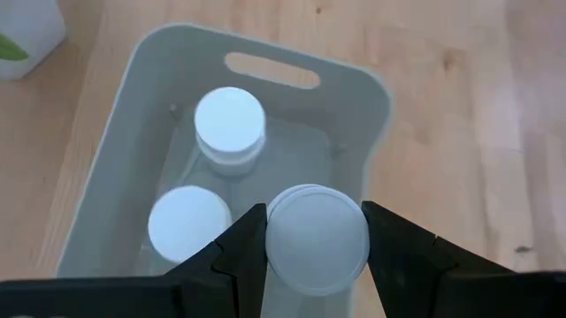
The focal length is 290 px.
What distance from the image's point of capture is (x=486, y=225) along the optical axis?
232 mm

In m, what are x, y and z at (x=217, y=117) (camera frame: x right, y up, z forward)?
(-0.033, 0.021, 0.138)

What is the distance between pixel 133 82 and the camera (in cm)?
13.8

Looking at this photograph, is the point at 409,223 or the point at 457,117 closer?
the point at 409,223

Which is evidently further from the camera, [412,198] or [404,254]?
[412,198]

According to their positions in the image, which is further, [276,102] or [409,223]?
[276,102]

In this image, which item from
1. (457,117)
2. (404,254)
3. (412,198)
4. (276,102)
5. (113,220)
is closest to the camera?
(404,254)

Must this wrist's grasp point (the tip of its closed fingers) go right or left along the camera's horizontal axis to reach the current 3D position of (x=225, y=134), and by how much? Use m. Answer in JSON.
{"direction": "left", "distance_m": 0.039}

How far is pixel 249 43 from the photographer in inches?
5.89

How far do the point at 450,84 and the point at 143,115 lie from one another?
0.832ft

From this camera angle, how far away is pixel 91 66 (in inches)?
8.34

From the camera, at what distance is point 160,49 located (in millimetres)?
143

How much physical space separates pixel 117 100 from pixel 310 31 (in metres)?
0.177

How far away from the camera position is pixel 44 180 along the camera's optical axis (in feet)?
0.622

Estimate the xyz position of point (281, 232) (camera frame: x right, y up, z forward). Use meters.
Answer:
(-0.001, -0.023, 0.093)

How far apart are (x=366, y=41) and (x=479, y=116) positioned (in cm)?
12.2

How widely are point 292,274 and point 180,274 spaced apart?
0.143 ft

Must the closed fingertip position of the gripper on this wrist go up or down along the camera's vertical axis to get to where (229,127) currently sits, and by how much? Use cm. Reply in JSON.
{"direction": "up", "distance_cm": 3.6}

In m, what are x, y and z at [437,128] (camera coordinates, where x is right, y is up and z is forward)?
(0.131, 0.029, 0.246)

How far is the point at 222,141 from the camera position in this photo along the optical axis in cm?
13.7

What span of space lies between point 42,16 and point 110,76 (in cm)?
5.0

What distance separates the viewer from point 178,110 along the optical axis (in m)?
0.200

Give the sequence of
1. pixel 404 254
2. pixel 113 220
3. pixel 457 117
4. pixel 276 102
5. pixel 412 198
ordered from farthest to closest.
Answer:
pixel 457 117 → pixel 412 198 → pixel 276 102 → pixel 113 220 → pixel 404 254

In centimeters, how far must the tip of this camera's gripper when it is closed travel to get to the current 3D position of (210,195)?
4.9

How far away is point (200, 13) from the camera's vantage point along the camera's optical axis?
0.235 m

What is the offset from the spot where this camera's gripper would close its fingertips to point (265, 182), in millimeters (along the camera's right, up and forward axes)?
(-24, 4, 102)

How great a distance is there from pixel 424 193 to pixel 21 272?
0.933ft
